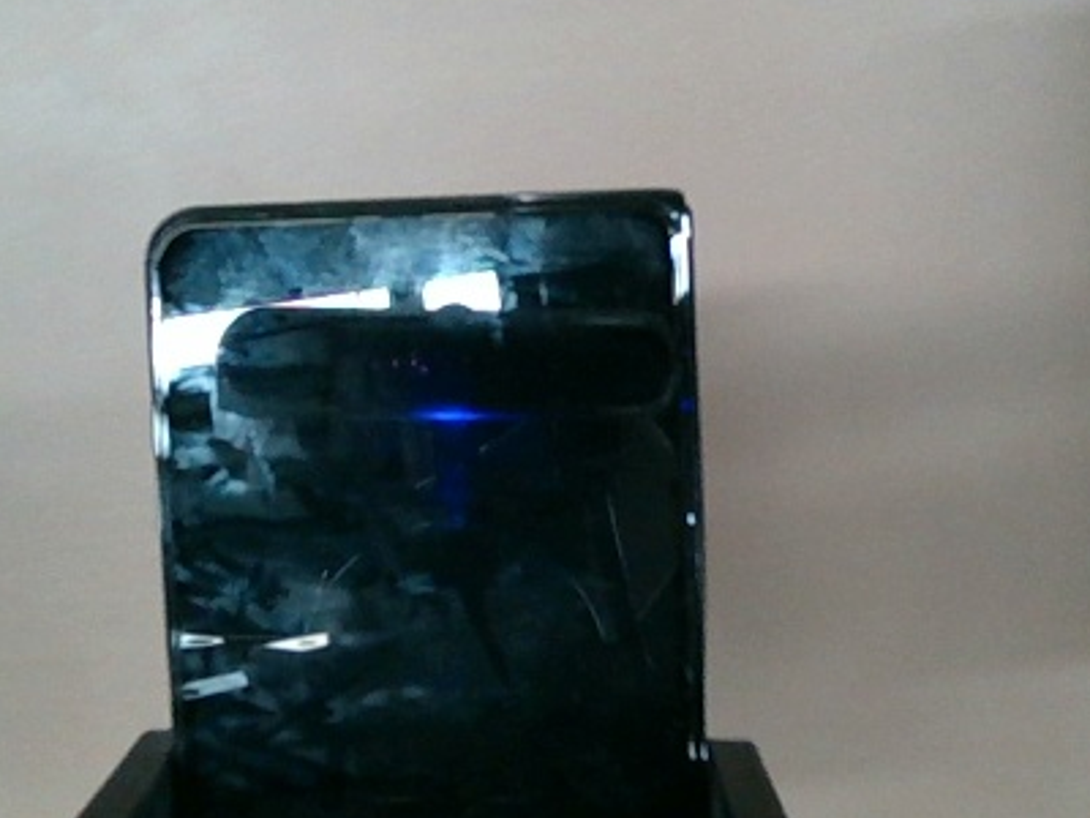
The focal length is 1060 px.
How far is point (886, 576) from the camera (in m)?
0.356
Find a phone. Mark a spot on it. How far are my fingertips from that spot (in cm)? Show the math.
Where the fingertips would meet: at (458, 781), depth ~ 16.4 cm
Phone: at (426, 404), depth ~ 14.7 cm
Ahead = object depth - fingertip depth = 14.7 - 16.4 = -1.7 cm
Right of the fingertips ~ -0.3 cm
Down from the fingertips ~ -5.9 cm
Total distance = sqrt(ahead**2 + right**2 + down**2) = sqrt((-1.7)**2 + (-0.3)**2 + (-5.9)**2) = 6.1 cm
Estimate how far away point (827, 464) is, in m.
0.348
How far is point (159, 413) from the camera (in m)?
0.146
